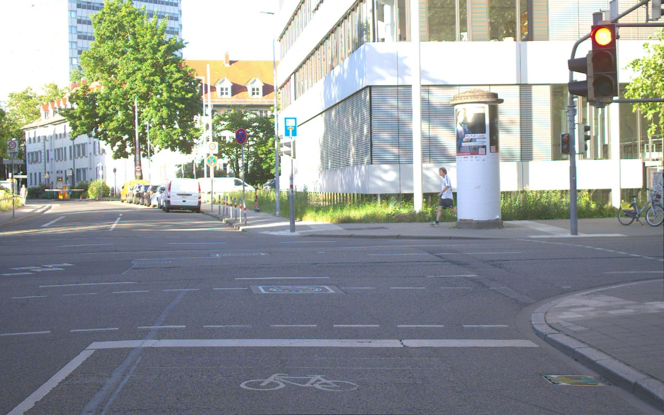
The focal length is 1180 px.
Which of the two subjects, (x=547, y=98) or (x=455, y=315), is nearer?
(x=455, y=315)

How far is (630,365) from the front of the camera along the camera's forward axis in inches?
392

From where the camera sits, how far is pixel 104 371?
984 centimetres

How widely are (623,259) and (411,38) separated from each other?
85.8 feet

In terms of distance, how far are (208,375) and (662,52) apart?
32.1m

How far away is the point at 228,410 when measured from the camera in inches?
321

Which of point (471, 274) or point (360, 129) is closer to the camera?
point (471, 274)

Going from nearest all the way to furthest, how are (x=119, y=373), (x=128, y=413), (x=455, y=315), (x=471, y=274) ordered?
(x=128, y=413)
(x=119, y=373)
(x=455, y=315)
(x=471, y=274)

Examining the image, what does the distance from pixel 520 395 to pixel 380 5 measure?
1544 inches

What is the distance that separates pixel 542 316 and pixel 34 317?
6.06 metres

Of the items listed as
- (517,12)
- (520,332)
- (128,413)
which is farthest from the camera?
(517,12)

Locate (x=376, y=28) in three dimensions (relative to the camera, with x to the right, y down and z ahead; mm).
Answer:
(1922, -7220, 49304)

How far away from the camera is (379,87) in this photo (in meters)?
47.4

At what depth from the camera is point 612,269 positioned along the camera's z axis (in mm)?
19793

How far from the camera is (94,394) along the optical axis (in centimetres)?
876

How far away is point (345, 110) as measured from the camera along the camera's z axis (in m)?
58.5

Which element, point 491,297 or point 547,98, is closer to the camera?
point 491,297

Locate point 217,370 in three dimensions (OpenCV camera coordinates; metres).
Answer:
(-0.93, 1.38, 9.79)

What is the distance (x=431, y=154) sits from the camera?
4319cm

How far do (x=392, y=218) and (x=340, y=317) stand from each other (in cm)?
2728

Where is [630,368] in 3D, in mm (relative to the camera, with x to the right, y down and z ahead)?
(2469, 1353, 9740)

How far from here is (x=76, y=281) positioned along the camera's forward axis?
19.0 metres

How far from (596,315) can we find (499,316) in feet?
3.63
